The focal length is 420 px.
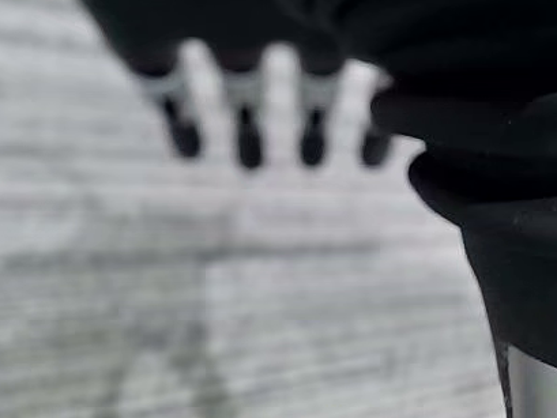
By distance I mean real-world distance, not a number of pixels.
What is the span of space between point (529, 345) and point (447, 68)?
5.6cm

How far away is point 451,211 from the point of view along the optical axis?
0.077 metres

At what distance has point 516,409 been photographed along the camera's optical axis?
9.2 centimetres

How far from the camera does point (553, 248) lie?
2.56 inches

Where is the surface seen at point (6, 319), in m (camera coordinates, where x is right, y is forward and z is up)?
(-0.129, 0.208, -0.053)

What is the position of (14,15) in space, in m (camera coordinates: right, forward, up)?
(-0.131, 0.228, 0.096)

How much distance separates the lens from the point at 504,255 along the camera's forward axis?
0.075 metres

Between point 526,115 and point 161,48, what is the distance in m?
0.092

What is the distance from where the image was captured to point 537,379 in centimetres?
8.4

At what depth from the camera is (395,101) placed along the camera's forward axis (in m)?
0.077

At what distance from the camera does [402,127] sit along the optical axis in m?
0.078

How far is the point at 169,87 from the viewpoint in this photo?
0.150 meters

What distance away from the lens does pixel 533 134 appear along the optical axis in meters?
0.059

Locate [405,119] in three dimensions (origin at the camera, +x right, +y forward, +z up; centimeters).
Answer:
(2.3, 7.6, 1.6)
